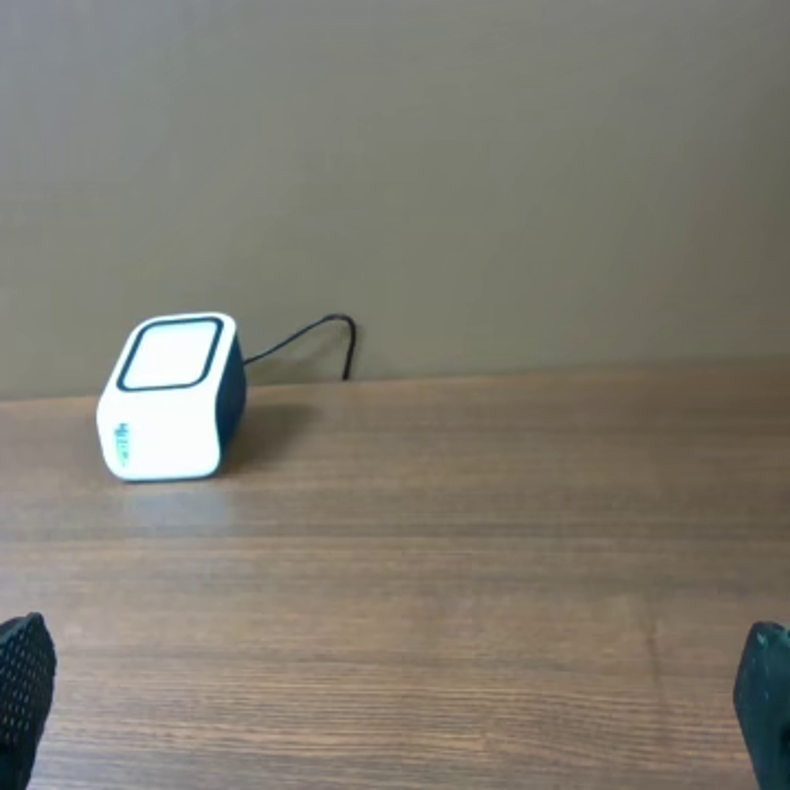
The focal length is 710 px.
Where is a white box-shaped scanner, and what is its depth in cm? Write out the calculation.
Pixel: (174, 391)
Edge pixels: (102, 397), (244, 397)
Size in pixels = 244 − 102 = 142 px
True size ≈ 10.4 cm
Distance = focal length × true size ÷ size in pixels = 710 × 10.4 ÷ 142 = 52.0 cm
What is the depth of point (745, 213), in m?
0.55
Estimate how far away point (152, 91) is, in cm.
55.6
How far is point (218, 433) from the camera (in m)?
0.50
